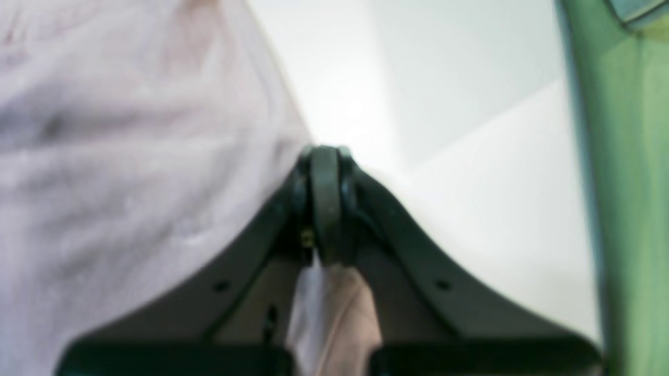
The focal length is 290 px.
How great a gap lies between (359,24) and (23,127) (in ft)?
0.475

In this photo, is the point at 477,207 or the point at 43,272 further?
the point at 477,207

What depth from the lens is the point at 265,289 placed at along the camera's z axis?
67 millimetres

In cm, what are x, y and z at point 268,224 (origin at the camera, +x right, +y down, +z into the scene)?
(-1.8, 1.0, 7.9)

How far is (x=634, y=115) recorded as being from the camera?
0.579ft

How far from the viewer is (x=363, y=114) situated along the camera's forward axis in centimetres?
13.7

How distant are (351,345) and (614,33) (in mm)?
248

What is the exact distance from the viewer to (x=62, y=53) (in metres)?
0.109

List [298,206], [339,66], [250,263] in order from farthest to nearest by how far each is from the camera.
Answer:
[339,66] → [298,206] → [250,263]

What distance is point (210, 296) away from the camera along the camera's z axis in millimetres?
56

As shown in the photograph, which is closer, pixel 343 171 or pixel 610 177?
pixel 343 171

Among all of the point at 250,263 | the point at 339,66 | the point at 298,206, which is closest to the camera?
the point at 250,263

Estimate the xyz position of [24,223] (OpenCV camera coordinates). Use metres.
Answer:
(-0.111, 0.013, 0.100)

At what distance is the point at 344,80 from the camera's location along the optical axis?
136 millimetres

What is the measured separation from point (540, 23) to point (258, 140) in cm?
17.9

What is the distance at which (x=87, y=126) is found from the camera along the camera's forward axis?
0.109 m

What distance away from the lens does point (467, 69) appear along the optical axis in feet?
0.502

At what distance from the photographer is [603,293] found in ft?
0.507

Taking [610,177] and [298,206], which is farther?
[610,177]

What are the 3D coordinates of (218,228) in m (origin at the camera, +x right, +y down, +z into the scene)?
(-0.047, 0.016, 0.116)

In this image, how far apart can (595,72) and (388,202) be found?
0.603 feet

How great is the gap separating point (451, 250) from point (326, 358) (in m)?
0.075

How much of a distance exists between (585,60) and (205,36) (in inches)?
8.47
